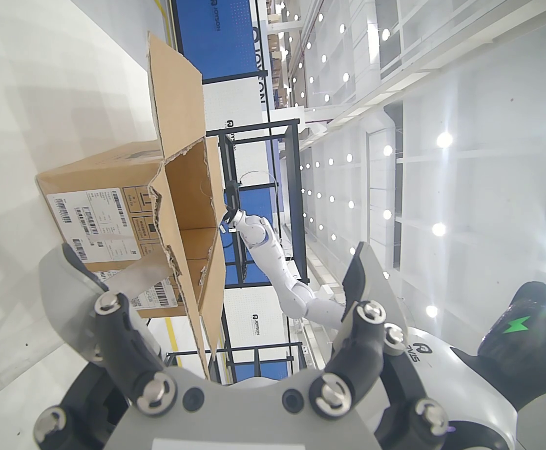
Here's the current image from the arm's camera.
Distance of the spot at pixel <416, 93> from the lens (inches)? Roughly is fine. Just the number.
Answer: 184
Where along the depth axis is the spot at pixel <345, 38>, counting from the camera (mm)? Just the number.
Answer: 5291
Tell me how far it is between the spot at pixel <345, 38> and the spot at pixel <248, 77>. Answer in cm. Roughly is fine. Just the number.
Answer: 369
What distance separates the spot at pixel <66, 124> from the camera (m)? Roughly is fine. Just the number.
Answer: 0.29
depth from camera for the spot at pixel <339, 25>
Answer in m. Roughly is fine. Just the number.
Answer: 5.30
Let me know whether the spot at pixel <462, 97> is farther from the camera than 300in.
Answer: No.
